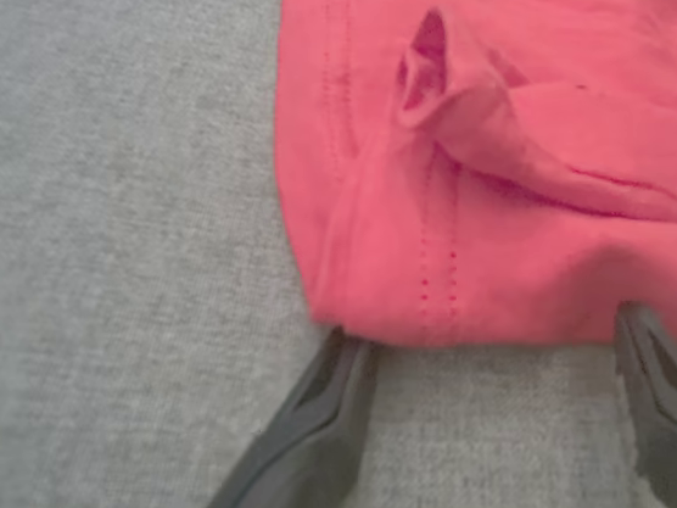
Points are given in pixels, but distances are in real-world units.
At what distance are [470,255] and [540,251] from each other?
12mm

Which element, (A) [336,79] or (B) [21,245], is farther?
(A) [336,79]

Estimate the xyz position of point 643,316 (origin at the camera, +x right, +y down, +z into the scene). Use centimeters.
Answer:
(5.0, 1.0, 9.1)

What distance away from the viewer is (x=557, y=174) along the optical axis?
0.102 meters

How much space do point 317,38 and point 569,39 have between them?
7.1 centimetres

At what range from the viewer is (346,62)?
140 mm

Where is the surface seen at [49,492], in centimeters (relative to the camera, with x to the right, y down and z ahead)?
(-3.7, 3.1, 8.8)

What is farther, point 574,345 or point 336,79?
point 336,79

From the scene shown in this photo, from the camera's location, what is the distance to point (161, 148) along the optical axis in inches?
5.01

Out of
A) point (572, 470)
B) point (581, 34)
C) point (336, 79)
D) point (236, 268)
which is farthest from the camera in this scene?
point (581, 34)

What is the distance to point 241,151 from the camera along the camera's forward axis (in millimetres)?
128

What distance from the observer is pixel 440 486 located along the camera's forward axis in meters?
0.089

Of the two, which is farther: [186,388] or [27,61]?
[27,61]

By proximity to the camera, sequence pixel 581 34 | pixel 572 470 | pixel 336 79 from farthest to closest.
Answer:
pixel 581 34 > pixel 336 79 > pixel 572 470

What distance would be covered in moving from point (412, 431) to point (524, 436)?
0.019 metres

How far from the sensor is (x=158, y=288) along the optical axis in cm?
10.7

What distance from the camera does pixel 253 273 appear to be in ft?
0.361

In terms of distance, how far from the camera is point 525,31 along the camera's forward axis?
0.163m

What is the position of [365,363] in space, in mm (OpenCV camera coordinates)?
(4, 17, 93)

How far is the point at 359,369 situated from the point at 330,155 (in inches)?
1.88

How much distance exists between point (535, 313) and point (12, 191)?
0.092 m

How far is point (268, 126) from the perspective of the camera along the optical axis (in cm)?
13.4

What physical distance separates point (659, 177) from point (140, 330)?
3.82 inches
